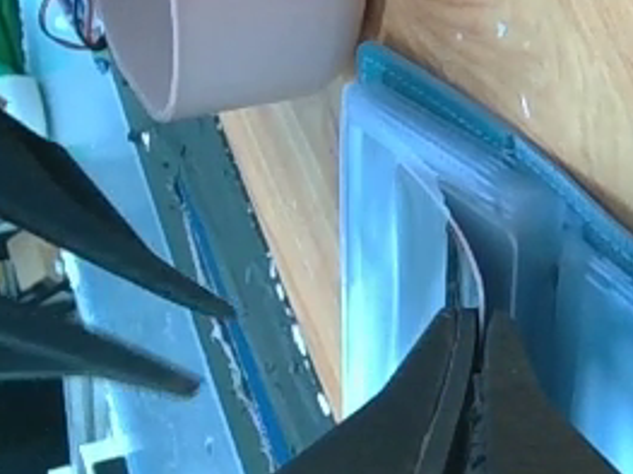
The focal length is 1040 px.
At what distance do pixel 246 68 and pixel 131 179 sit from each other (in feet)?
1.134

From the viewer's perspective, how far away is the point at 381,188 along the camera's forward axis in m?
0.204

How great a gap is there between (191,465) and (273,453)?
7.17 inches

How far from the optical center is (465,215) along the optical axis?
17.3 cm

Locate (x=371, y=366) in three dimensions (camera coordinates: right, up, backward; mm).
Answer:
(13, -28, -229)

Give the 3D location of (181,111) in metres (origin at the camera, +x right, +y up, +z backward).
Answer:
(-0.027, 0.026, -0.223)

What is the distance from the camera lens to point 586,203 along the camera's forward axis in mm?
154

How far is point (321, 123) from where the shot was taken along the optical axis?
0.271 meters

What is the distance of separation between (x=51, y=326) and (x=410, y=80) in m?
0.088

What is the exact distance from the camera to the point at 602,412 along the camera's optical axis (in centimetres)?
15.0

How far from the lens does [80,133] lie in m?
0.720

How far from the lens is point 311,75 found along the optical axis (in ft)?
0.744

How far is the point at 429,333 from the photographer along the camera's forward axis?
0.428 ft

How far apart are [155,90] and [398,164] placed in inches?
3.15

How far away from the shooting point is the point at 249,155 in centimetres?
34.6

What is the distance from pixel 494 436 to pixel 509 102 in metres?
0.094

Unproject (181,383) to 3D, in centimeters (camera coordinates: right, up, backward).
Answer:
(-2.7, -3.1, -23.0)
